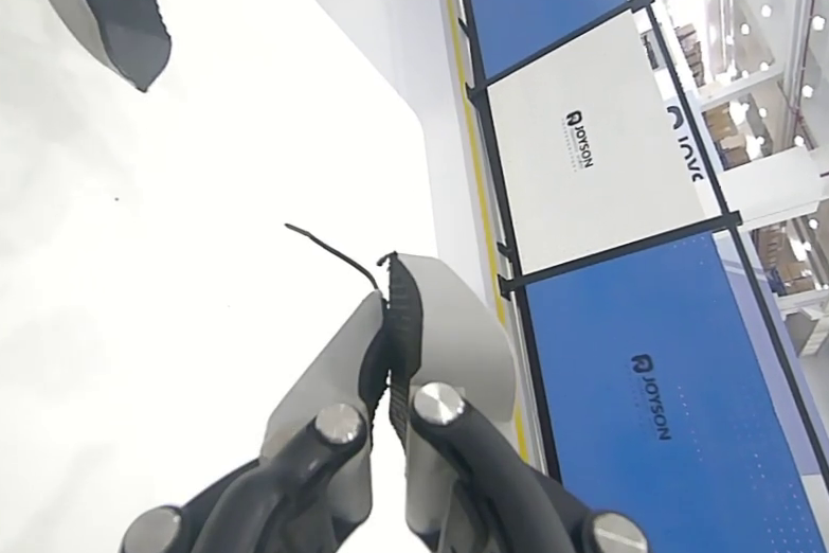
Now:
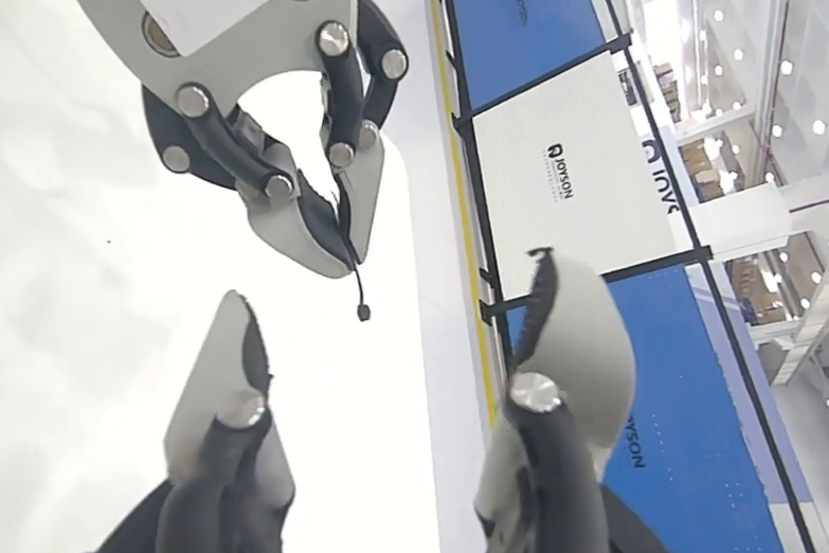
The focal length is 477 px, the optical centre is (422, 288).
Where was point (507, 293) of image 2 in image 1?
[526, 267]
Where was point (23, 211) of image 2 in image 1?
[27, 166]
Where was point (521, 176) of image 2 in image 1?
[539, 146]
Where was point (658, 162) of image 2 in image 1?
[683, 128]
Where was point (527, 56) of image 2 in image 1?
[543, 21]
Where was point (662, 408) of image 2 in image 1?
[688, 379]
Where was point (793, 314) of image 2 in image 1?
[823, 282]
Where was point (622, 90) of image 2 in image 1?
[644, 53]
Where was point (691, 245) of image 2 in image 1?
[719, 211]
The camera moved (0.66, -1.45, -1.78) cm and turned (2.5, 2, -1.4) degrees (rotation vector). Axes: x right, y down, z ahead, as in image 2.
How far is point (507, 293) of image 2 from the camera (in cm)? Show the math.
Same point in image 1: (526, 267)
Lens distortion: small
Without the rotation = (526, 267) rotated by (-2.5, -2, 1.4) degrees = (509, 290)
Parallax in y = 290 - 293 = -3 px, too small to triangulate
Depth by eye ≈ 224.2 cm
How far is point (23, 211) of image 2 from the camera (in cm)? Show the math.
Same point in image 1: (27, 166)
Lens distortion: small
Without the rotation = (27, 166) rotated by (-2.5, -2, 1.4) degrees = (6, 175)
Parallax in y = 175 - 211 = -36 px
Pixels from centre = 175 - 288 = -113 px
Depth = (focal length · move down - pixels from centre · move ahead) / parallax = (477 · (-1.45) - (-113) · (-1.78)) / (-36) = (-691.65 - 201.14) / (-36) = -892.79 / (-36) = 24.8 cm
